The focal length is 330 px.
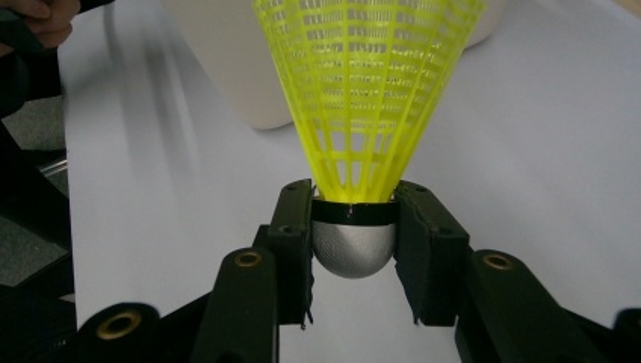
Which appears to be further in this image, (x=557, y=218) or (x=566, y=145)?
(x=566, y=145)

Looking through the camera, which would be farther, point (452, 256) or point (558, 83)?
point (558, 83)

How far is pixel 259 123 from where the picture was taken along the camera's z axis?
261mm

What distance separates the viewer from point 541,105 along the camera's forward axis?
0.255 metres

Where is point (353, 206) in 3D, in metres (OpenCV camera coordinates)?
(0.008, 0.006, 0.081)

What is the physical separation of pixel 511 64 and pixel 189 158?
285 mm

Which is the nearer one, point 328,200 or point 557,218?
point 328,200

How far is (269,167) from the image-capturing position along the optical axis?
0.866ft

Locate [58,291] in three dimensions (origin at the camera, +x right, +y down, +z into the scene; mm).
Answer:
(-365, 153, 455)

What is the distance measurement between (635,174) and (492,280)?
242mm

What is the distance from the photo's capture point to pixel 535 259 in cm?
20.5

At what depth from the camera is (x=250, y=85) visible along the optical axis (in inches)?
8.69

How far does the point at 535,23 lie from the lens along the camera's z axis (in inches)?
11.56

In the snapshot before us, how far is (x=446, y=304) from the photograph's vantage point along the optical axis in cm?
7.4

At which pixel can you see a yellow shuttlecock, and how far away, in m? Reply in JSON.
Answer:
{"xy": [363, 99], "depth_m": 0.071}

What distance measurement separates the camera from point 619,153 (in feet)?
0.751

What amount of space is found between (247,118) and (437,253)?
0.212 m

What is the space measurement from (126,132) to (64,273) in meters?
0.281
